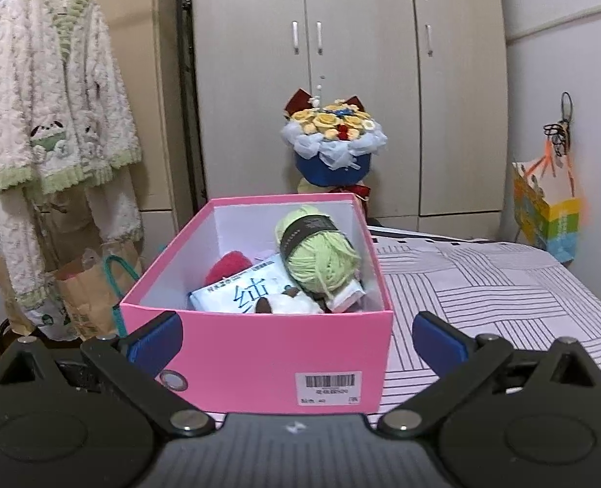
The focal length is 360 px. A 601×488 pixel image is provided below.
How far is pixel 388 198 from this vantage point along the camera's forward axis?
1193mm

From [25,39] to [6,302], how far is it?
1074mm

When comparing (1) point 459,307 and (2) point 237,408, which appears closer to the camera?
(2) point 237,408

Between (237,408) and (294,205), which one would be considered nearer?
(237,408)

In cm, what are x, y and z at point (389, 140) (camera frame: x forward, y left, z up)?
(111.8, -28.7, 33.3)

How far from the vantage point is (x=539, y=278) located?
47.9 cm

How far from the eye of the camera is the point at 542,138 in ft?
3.013

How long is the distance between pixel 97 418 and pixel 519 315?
0.474m

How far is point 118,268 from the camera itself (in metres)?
1.127

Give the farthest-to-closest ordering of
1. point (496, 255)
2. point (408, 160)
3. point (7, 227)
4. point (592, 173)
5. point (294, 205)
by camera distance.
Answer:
point (408, 160) → point (7, 227) → point (592, 173) → point (496, 255) → point (294, 205)

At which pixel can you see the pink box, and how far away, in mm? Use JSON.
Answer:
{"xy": [261, 358], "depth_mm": 259}

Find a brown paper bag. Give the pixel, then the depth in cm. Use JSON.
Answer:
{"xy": [95, 290], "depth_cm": 102.6}

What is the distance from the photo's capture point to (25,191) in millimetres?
781

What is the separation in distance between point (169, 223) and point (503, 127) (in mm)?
1286

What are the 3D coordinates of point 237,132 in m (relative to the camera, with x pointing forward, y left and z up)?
(1.098, 0.199, 0.351)

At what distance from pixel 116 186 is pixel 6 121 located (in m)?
0.535

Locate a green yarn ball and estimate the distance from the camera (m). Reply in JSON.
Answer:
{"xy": [319, 248], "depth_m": 0.382}

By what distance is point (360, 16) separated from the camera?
964mm

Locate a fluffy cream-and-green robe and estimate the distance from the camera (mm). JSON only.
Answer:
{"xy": [56, 124], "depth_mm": 799}

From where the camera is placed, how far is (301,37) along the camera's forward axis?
0.990 m

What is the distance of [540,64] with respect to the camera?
0.857 meters
